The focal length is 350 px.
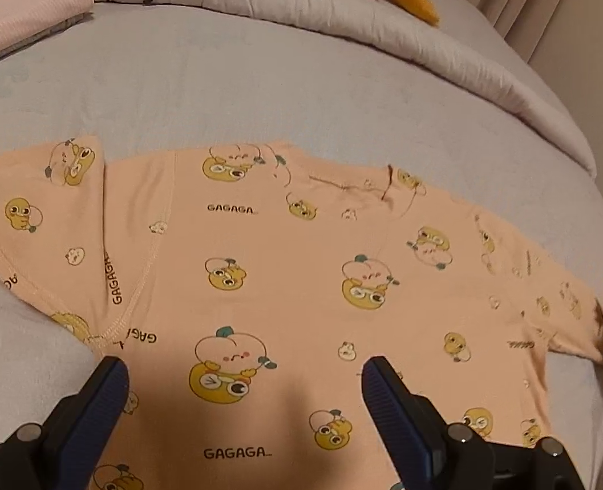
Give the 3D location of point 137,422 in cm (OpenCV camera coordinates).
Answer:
(-7.9, 8.8, 14.4)

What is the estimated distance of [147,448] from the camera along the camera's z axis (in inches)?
5.42

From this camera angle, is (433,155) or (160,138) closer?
(160,138)

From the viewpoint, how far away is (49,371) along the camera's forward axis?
14.4cm

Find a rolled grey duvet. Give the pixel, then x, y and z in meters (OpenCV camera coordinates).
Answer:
[420,44], at (0.222, -0.356, 0.526)

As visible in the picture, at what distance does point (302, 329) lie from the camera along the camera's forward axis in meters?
0.208

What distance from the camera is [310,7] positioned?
487 millimetres

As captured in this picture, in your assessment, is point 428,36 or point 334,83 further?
point 428,36

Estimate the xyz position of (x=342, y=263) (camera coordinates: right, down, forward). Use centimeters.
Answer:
(2.9, 1.3, 24.8)

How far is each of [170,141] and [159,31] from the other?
0.260m

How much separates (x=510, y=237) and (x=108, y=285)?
1.285ft

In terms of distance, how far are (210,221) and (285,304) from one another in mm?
77

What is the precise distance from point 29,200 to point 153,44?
12.00 inches

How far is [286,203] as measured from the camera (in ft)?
0.865

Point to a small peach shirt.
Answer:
(249,294)

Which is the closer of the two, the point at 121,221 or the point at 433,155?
the point at 121,221

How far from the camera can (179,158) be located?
0.259 metres

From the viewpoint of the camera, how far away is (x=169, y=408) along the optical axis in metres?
0.155

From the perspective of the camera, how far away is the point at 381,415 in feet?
0.323
